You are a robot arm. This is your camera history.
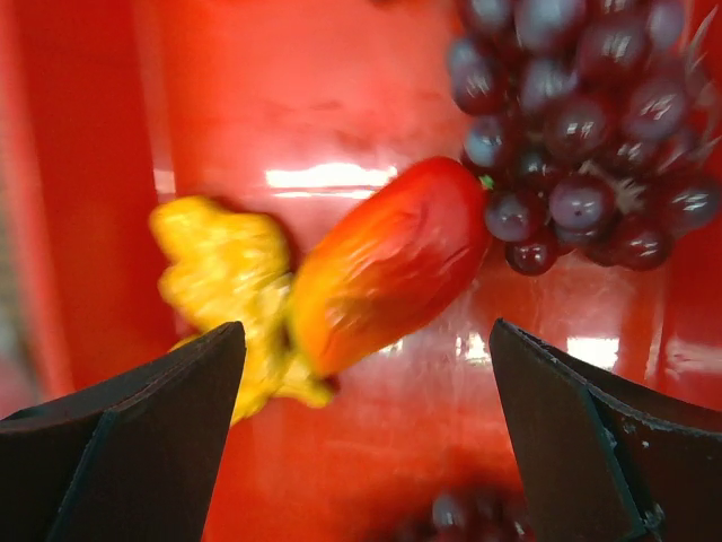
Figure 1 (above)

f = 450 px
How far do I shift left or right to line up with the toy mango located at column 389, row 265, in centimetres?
Right: 0.9 centimeters.
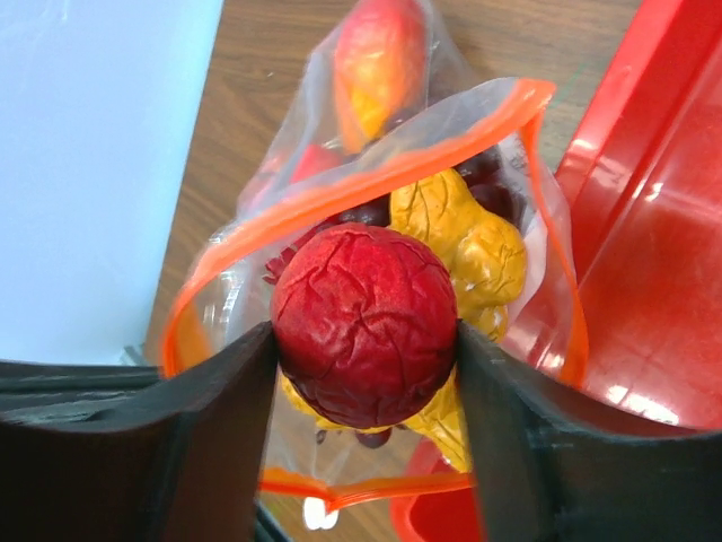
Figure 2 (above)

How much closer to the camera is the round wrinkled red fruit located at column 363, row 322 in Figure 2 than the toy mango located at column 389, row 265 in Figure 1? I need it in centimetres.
4.9 centimeters.
